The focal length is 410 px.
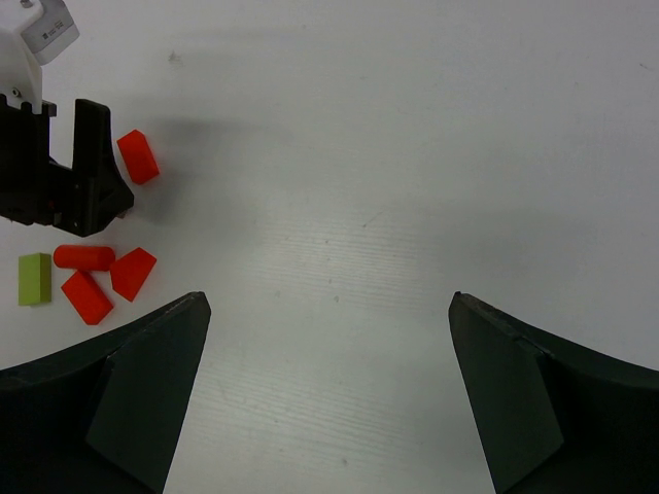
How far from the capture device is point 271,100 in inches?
15.38

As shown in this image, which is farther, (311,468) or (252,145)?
(252,145)

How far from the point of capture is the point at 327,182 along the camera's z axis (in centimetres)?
36.6

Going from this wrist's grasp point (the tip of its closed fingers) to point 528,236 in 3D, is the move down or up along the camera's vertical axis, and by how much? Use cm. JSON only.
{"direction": "up", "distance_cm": 2.8}

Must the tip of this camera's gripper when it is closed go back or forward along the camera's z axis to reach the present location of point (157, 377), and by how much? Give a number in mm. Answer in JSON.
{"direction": "back", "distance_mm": 41}

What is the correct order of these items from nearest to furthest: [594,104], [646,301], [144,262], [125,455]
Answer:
[125,455], [646,301], [594,104], [144,262]

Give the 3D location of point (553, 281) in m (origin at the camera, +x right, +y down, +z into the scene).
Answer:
(0.179, 0.028, 0.316)

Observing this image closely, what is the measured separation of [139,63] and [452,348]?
1.384 feet

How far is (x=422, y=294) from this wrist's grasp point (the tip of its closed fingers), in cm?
20.2

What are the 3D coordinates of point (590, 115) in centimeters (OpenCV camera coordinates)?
(21.9, -10.7, 33.1)

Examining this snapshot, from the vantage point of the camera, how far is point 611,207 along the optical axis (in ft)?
1.039

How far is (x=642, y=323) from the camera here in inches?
11.77

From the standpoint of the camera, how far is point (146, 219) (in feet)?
1.298

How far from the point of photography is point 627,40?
0.336 metres

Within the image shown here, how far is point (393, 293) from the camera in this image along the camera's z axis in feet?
1.109

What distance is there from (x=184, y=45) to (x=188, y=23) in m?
0.026

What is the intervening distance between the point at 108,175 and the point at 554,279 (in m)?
0.366

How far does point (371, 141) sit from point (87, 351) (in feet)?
1.026

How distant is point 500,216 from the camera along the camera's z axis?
1.088 feet

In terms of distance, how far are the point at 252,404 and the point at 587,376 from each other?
31.7cm

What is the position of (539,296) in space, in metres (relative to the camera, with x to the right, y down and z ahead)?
(0.167, 0.040, 0.316)

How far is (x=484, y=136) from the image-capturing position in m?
0.345

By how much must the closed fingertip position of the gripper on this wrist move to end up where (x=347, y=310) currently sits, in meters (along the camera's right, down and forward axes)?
(0.018, 0.034, 0.194)

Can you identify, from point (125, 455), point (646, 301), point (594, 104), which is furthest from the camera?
point (594, 104)

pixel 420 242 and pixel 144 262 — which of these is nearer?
pixel 420 242

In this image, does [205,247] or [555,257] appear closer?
[555,257]

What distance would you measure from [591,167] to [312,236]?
0.774 ft
